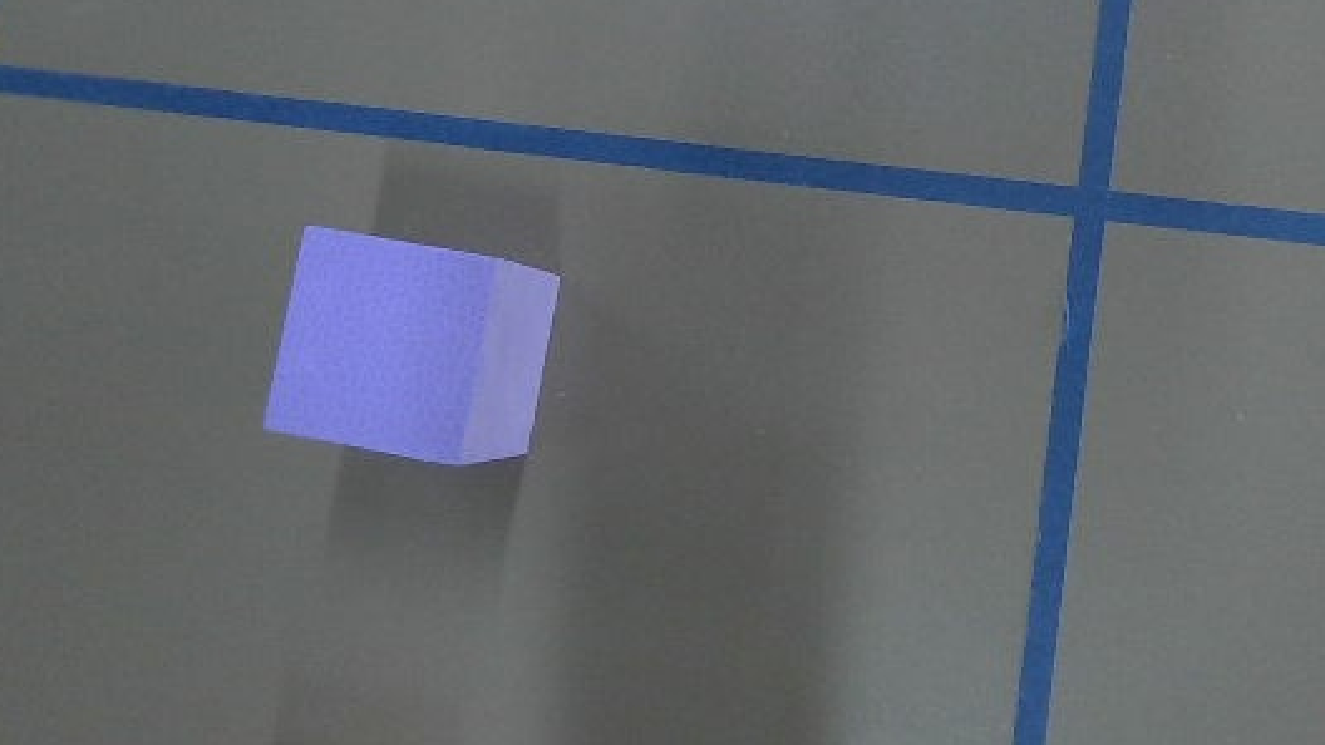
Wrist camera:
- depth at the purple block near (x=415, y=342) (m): 0.333
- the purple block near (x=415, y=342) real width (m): 0.080
